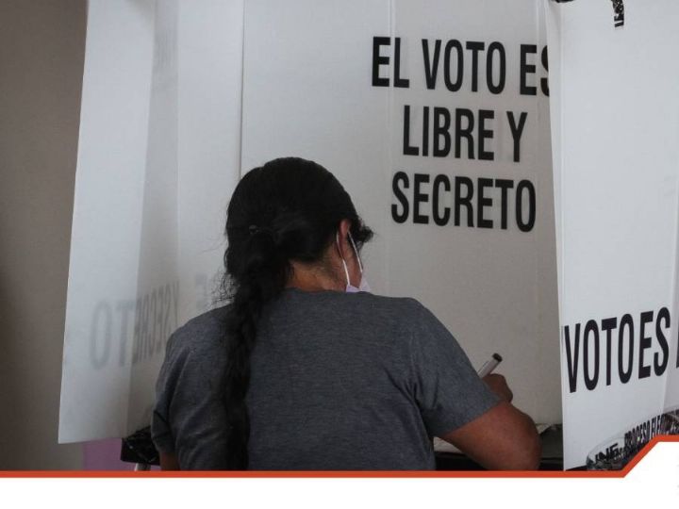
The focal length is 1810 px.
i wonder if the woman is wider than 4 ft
No.
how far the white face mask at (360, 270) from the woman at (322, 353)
~0.9 ft.
